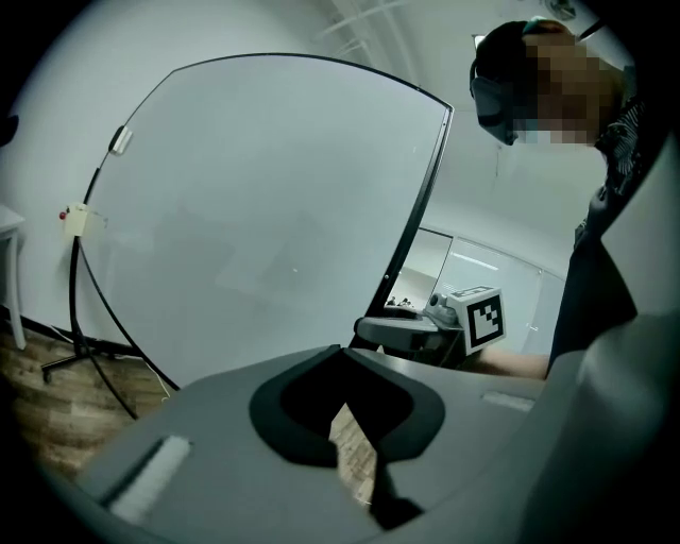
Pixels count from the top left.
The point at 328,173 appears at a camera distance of 24.4 centimeters.
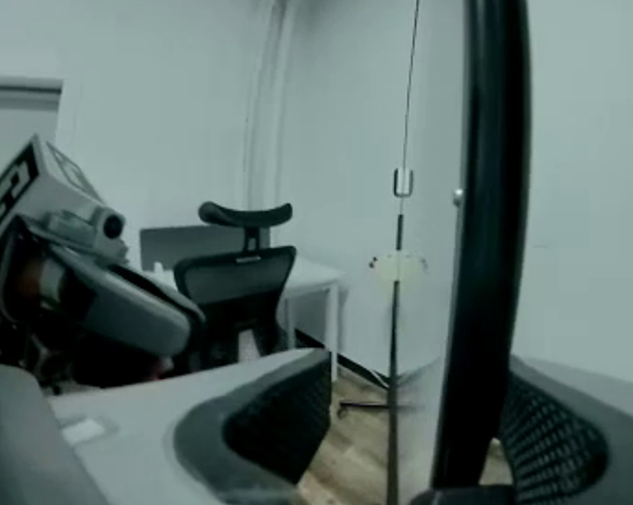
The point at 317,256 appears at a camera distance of 202.0 centimeters.
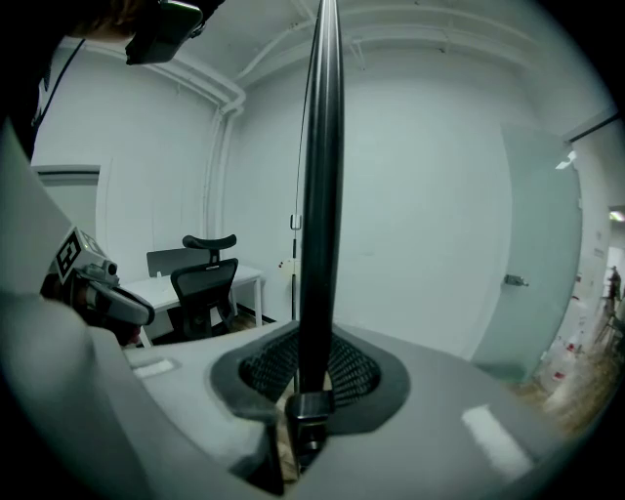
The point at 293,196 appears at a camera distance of 143.9 centimeters.
